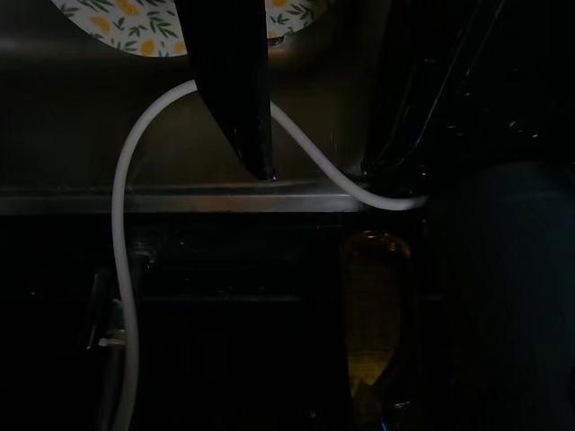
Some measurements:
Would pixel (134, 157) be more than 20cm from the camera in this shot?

Yes.

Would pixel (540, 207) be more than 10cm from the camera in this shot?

Yes.

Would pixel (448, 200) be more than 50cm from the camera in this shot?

No.

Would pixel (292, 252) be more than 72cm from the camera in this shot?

No.

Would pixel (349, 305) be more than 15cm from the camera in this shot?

Yes.

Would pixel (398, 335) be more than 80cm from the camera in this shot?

No.

